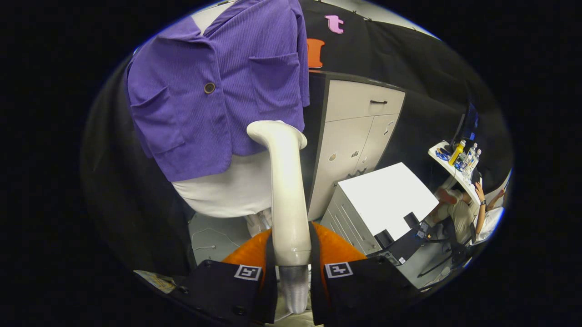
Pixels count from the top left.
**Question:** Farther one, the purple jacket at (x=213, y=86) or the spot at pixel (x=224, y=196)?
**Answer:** The more distant is the spot at pixel (x=224, y=196).

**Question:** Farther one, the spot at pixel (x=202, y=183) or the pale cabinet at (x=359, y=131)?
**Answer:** The more distant is the pale cabinet at (x=359, y=131).

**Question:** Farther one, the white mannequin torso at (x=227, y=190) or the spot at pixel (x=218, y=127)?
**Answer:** The more distant is the white mannequin torso at (x=227, y=190).

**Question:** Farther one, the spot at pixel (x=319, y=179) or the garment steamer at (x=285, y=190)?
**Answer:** The more distant is the spot at pixel (x=319, y=179).

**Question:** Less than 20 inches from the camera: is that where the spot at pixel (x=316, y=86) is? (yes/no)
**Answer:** yes

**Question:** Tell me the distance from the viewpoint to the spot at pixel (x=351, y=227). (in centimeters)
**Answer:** Roughly 64.8 centimeters.

